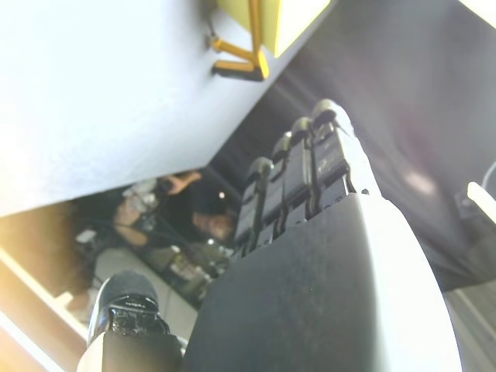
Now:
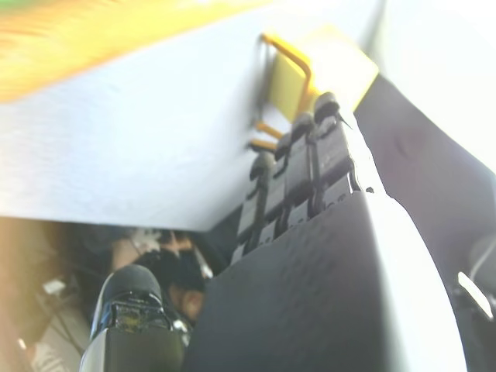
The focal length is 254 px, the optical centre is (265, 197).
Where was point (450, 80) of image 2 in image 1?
out of view
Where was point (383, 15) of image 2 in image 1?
out of view
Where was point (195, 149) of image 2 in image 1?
[144, 95]
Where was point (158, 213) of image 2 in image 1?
[138, 167]
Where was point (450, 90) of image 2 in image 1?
out of view
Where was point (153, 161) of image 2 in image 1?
[97, 124]
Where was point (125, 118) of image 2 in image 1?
[28, 94]
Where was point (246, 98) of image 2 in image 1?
[182, 12]
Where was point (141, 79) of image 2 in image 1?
[13, 41]
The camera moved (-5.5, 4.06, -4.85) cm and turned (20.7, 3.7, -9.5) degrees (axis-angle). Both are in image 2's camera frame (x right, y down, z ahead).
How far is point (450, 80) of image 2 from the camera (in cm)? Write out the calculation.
Same point in image 1: out of view, so can't triangulate
Depth by eye ≈ 41.4 cm
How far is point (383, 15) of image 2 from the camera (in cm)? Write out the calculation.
Same point in image 1: out of view, so can't triangulate
Depth by eye ≈ 44.2 cm
